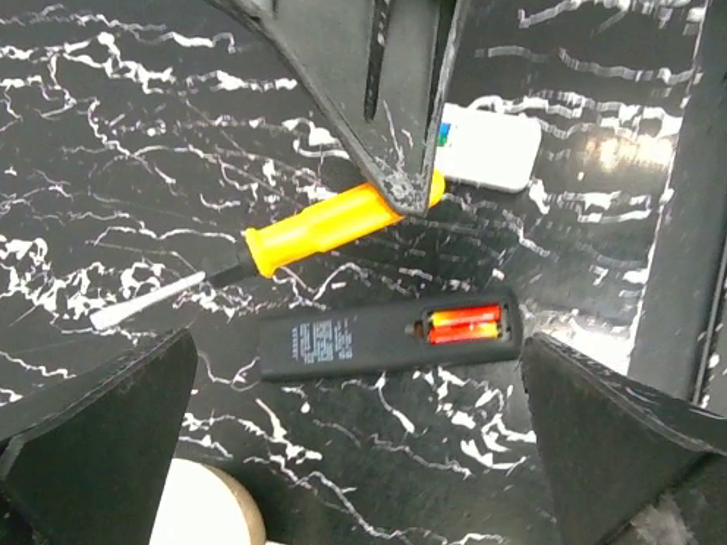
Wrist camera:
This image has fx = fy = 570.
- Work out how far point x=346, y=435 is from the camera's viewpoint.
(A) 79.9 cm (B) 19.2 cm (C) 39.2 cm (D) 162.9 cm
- C
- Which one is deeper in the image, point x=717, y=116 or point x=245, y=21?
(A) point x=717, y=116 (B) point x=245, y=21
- A
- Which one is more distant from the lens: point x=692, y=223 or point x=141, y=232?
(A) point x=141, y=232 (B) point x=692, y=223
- A
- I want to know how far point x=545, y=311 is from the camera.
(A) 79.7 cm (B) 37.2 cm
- B
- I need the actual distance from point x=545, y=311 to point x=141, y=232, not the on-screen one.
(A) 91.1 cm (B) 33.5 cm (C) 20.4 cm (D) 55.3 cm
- B
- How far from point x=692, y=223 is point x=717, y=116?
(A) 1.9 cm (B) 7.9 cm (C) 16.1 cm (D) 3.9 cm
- B
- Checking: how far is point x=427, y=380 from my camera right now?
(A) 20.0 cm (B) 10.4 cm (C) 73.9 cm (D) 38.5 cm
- D
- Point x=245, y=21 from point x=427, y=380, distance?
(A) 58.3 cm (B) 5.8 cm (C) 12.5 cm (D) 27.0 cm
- D
